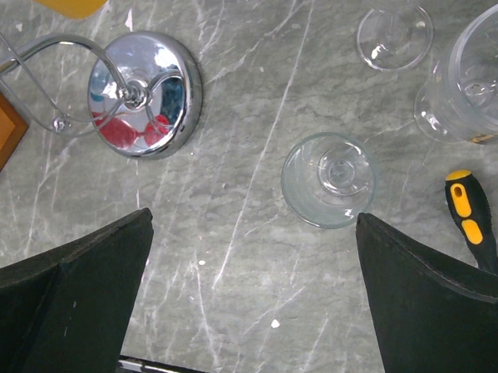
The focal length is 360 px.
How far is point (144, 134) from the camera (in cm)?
40.6
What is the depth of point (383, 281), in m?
0.11
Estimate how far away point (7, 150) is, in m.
0.49
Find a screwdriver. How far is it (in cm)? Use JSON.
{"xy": [472, 217], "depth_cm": 30.1}
